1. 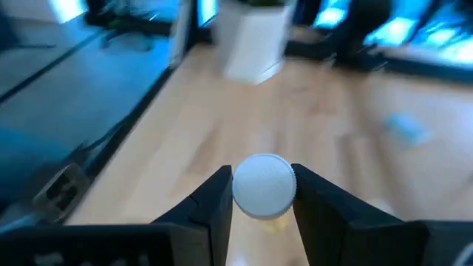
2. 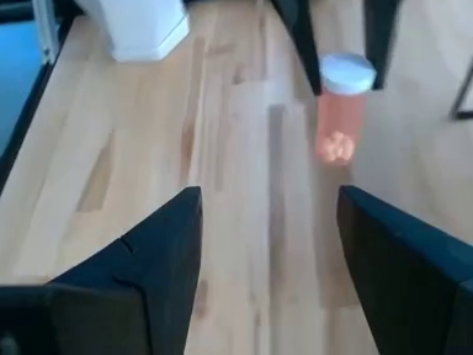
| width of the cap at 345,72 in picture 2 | 2.6 centimetres. |
